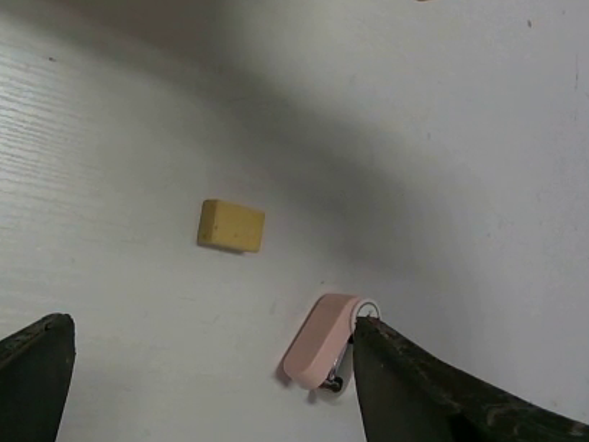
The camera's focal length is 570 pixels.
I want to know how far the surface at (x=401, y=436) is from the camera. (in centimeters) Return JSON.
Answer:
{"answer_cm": 10.7}
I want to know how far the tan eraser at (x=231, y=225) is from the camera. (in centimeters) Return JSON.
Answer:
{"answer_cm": 28.6}
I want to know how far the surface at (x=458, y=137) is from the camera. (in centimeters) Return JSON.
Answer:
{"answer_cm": 45.7}
